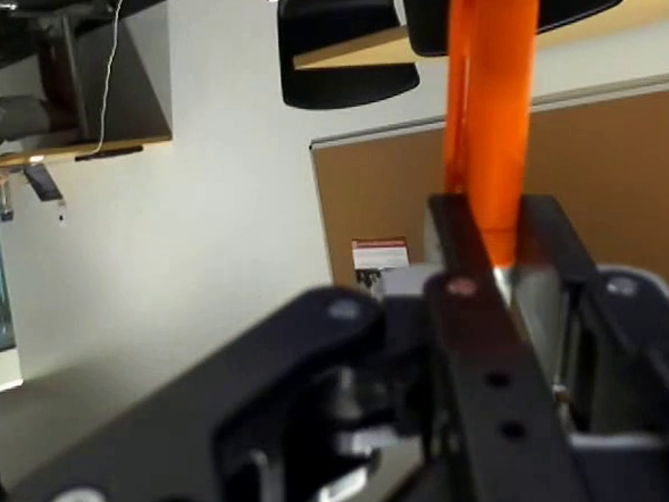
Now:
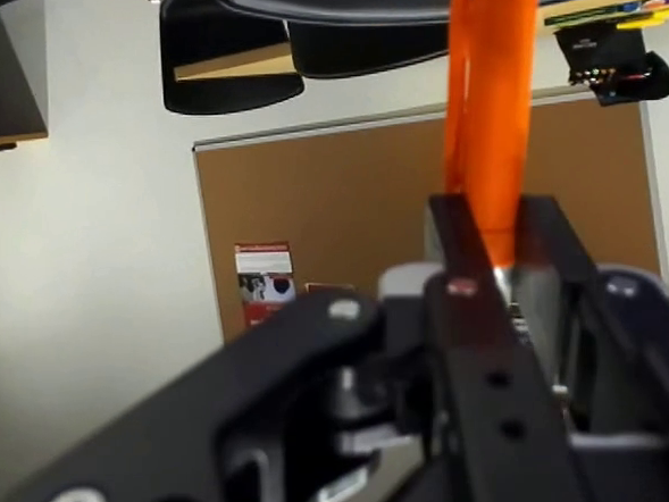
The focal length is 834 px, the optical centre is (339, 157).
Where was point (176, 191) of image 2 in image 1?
[294, 189]
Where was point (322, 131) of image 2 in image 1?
[437, 125]
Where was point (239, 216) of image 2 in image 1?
[356, 212]
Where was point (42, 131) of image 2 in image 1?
[166, 134]
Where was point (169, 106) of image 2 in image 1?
[288, 101]
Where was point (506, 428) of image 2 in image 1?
on the gripper
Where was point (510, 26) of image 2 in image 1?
moved
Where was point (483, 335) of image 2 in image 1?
on the gripper
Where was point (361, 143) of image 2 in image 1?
hidden
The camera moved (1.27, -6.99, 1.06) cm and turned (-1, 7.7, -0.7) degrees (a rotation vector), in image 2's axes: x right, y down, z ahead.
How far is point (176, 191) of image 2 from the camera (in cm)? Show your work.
Same point in image 1: (294, 189)
Lens distortion: small
Without the rotation = (294, 189) rotated by (1, -7.7, 0.7) degrees = (180, 174)
Shift in y = 174 - 191 = -17 px
Pixels from centre = 174 - 157 = 17 px
Depth = (focal length * move down - pixels from centre * move ahead) / shift = (834 * (-6.99) - 17 * 1.06) / (-17) = (-5829.66 - 18.02) / (-17) = -5847.68 / (-17) = 344.0 cm
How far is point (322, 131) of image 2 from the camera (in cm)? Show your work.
Same point in image 1: (437, 125)
Lens distortion: small
Without the rotation = (437, 125) rotated by (1, -7.7, 0.7) degrees = (325, 111)
Shift in y = 111 - 131 = -20 px
Pixels from centre = 111 - 157 = -46 px
Depth = (focal length * move down - pixels from centre * move ahead) / shift = (834 * (-6.99) - (-46) * 1.06) / (-20) = (-5829.66 - (-48.76)) / (-20) = -5780.9 / (-20) = 289.0 cm
